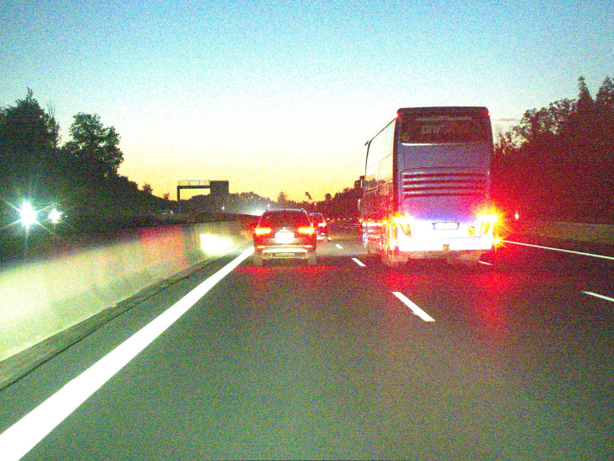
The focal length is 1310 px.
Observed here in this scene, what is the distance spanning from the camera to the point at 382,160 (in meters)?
40.6

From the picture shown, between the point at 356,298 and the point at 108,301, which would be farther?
the point at 356,298

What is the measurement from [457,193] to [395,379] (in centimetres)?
1933

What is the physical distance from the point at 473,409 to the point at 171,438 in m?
2.61

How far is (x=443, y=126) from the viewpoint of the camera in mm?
31086

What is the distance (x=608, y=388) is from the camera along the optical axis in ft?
37.4

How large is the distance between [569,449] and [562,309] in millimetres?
11727

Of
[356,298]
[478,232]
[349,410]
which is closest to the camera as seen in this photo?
[349,410]

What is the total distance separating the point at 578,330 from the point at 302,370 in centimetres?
569

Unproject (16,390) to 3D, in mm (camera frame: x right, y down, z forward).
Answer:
(-2462, 1347, 11151)

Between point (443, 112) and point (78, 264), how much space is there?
14.5 meters

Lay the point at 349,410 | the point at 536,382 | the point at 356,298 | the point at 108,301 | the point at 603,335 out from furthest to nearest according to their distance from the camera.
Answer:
the point at 356,298, the point at 108,301, the point at 603,335, the point at 536,382, the point at 349,410

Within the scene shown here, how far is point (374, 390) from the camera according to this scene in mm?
11256

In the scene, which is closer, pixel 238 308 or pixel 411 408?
pixel 411 408

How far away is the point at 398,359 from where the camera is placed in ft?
44.4

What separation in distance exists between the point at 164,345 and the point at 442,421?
5.78m

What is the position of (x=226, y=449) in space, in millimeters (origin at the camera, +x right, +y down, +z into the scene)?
(-524, 1407, 8523)

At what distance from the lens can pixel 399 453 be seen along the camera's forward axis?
8438 millimetres

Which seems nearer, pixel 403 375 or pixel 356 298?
pixel 403 375

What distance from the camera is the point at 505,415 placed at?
32.4ft

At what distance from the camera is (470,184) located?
1222 inches

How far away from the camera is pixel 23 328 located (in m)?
14.5

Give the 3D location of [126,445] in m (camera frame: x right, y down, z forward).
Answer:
(-1.17, 1.39, 8.55)
